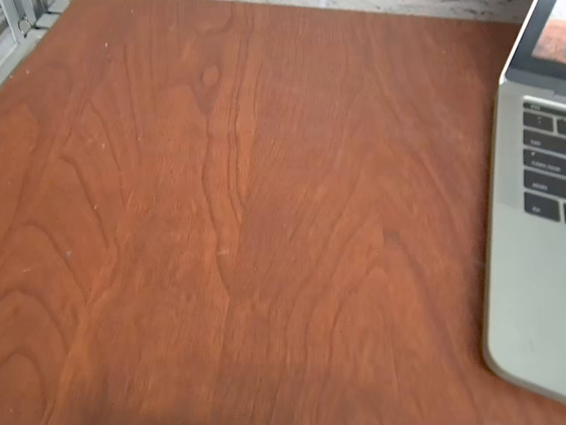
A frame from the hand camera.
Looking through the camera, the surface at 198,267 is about 7 in away.
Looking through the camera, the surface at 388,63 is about 13 in away.
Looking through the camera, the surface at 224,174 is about 9 in away.
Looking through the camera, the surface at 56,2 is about 15 in away.
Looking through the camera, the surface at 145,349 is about 6 in away.
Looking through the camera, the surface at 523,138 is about 11 in away.
